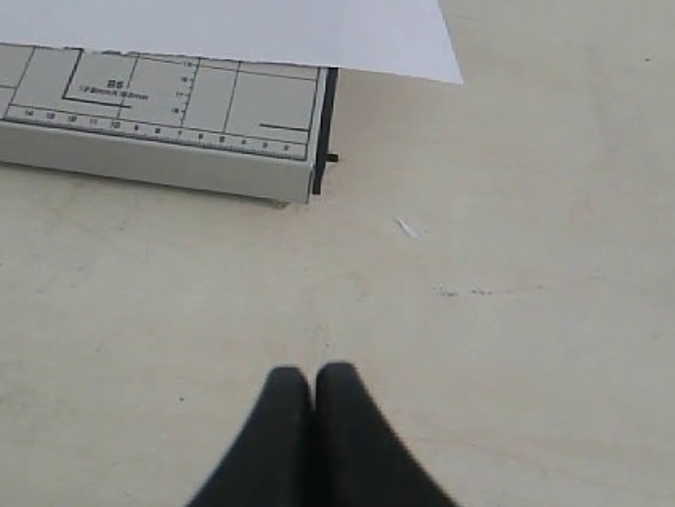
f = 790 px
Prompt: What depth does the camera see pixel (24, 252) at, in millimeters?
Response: Its depth is about 368 millimeters.

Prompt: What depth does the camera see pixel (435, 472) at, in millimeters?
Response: Its depth is about 334 millimeters.

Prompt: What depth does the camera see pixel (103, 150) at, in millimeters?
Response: Its depth is about 367 millimeters.

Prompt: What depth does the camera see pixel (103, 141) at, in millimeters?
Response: Its depth is about 361 millimeters.

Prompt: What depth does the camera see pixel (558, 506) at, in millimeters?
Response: Its depth is about 331 millimeters.

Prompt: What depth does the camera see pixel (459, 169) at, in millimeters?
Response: Its depth is about 413 millimeters.

